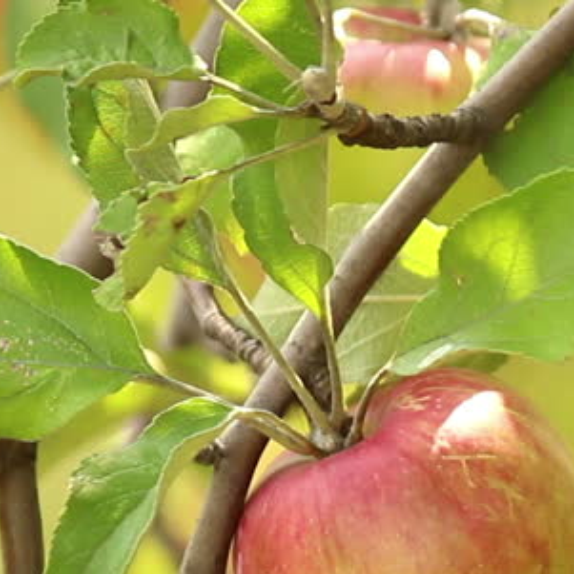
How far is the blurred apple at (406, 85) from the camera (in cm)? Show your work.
Opposite edges: (444, 0), (444, 220)
Physical span ≈ 4.1 cm
Span in the image = 220 − 0 = 220 px
Focal length ≈ 13990 px
Depth = focal length × physical span ÷ span in the image = 13990 × 4.1 ÷ 220 = 260.7 cm
